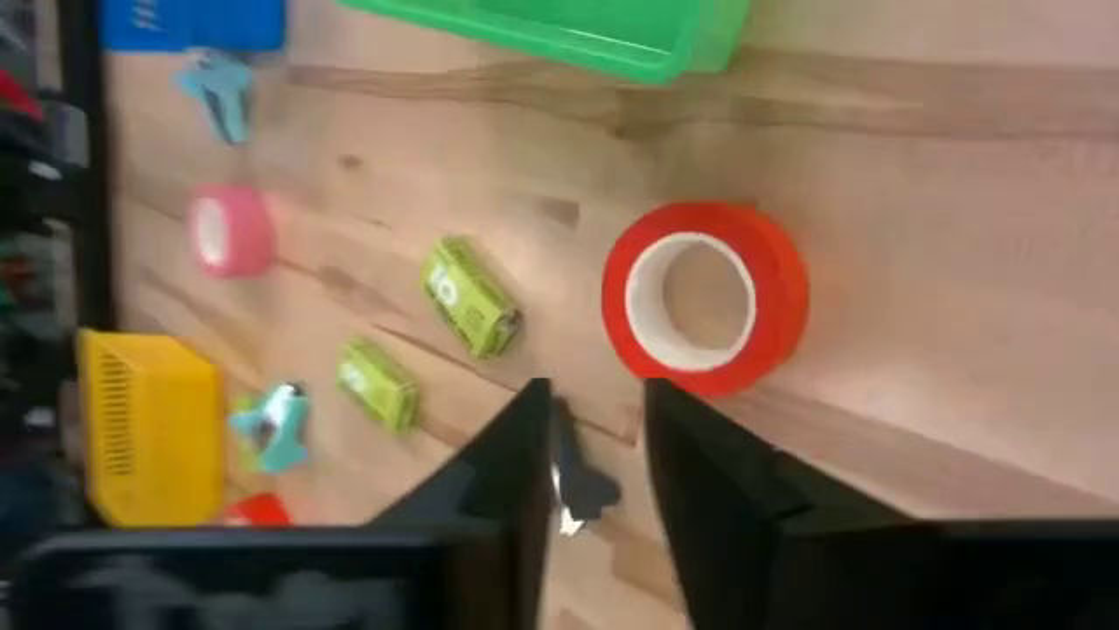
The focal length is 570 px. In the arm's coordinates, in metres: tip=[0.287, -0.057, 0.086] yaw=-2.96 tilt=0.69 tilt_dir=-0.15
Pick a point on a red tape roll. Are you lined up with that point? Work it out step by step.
Red tape roll: at (708, 298)
Where the gripper would land if lowered vertically: (755, 344)
Error right in the picture ≈ -0.024 m
Error up in the picture ≈ 0.010 m
Picture right, in the arm's axes = (cos(yaw), sin(yaw)) = (cos(-2.96), sin(-2.96)) = (-0.984, -0.181)
Picture up, in the arm's axes = (-sin(yaw), cos(yaw)) = (0.181, -0.984)
Move = error right × picture right + error up × picture up = -0.024 × (-0.984, -0.181) + 0.010 × (0.181, -0.984) = (0.025, -0.005) m
Goal = tip + move = (0.287, -0.057) + (0.025, -0.005) = (0.312, -0.062) m
Distance to move = √(0.025² + (-0.005)²) = 0.025 m
Lined up (within 0.02 m)? 0.025 ≥ 0.02, so no
